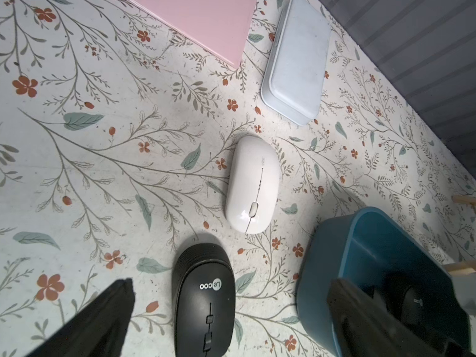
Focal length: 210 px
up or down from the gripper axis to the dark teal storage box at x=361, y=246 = down
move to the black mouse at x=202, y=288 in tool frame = 0.023 m to the left, then 0.081 m down, then 0.058 m forward
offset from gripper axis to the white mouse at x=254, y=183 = 0.029 m to the right, then 0.027 m down
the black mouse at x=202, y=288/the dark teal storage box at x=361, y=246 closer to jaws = black mouse
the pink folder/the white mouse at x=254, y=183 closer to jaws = white mouse
